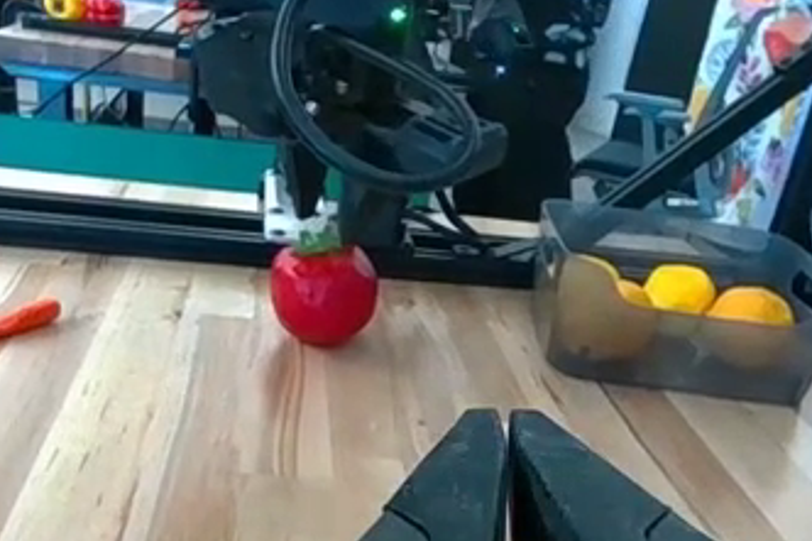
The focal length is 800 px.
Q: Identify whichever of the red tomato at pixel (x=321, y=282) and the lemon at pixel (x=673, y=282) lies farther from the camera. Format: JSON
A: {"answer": "lemon"}
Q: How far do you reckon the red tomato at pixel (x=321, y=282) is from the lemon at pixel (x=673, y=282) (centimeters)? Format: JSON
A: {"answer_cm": 25.8}
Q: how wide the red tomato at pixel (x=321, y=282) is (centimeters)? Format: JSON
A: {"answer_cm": 6.3}
